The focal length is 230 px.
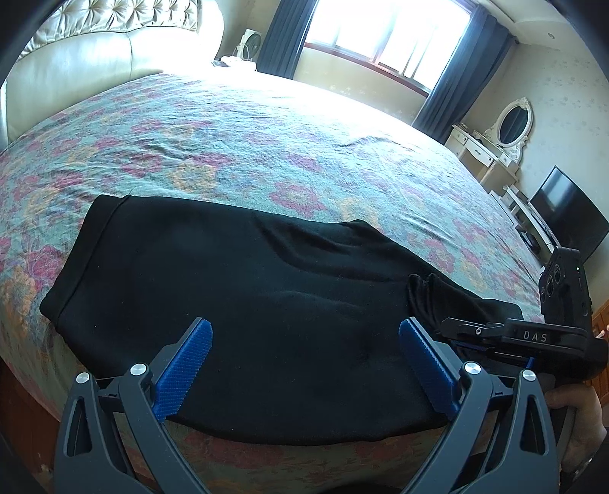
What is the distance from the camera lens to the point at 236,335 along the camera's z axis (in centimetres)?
15.7

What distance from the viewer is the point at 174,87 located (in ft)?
1.876

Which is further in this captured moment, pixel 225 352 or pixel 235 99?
pixel 235 99

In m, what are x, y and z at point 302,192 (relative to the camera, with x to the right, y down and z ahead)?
(-0.005, -0.089, 0.328)

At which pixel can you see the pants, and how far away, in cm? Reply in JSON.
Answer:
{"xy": [266, 304], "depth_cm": 18.3}

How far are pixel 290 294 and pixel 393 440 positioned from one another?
0.544 ft

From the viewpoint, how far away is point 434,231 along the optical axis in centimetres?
40.2

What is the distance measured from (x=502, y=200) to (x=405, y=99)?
187.3 cm

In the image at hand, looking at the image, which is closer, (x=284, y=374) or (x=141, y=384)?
(x=141, y=384)

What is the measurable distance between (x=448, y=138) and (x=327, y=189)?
10.540 ft

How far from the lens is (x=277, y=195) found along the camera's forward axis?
12.00 inches

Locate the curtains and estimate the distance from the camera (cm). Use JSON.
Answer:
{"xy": [453, 95], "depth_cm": 205.1}

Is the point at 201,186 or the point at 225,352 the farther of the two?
the point at 201,186

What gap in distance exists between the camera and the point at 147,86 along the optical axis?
54.1 centimetres

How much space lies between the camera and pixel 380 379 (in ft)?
0.562

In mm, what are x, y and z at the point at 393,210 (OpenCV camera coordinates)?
(159, -78, 391)

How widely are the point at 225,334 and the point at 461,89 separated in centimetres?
354.1

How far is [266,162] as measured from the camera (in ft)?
1.188

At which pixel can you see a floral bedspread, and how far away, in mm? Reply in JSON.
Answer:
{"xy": [266, 151], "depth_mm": 387}

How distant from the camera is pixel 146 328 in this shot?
0.431ft
